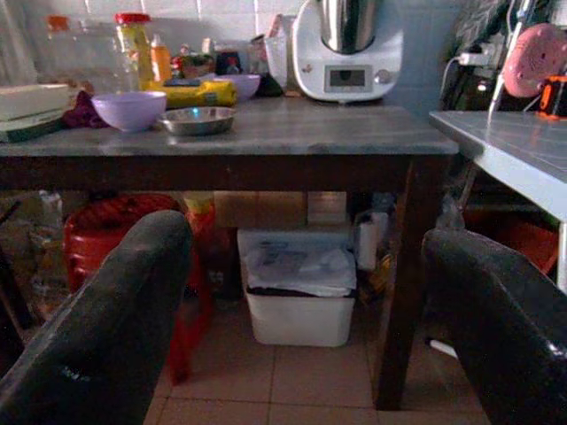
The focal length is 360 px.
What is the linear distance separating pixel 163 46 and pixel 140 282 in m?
1.088

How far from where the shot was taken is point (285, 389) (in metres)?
0.975

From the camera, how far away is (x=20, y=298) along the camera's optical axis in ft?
3.819

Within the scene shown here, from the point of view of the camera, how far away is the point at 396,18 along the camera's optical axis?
952 millimetres

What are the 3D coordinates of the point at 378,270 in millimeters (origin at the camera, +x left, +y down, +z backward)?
(-279, 181, -1088)

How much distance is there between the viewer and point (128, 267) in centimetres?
7.0

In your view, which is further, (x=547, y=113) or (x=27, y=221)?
(x=27, y=221)

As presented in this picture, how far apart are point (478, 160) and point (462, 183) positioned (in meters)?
0.392

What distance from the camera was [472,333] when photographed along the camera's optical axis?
3.02 inches

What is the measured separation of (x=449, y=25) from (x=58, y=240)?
4.453 feet

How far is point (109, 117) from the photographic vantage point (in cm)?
67.2

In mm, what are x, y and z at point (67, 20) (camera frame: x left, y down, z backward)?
(694, -603, -1129)

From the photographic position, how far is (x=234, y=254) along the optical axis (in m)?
1.255

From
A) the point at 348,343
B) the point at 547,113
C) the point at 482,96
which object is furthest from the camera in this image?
the point at 348,343

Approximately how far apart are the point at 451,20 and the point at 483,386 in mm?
1293

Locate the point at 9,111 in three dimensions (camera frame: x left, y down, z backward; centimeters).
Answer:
(55.6, -20.0, -71.5)

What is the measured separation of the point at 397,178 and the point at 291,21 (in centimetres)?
74.0

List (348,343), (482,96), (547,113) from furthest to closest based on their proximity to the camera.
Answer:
1. (348,343)
2. (482,96)
3. (547,113)

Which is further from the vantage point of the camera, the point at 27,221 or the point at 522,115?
the point at 27,221

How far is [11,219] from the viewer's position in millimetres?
1190

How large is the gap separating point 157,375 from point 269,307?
97.7cm

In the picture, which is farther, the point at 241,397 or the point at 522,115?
the point at 241,397

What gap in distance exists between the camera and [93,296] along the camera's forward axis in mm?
63
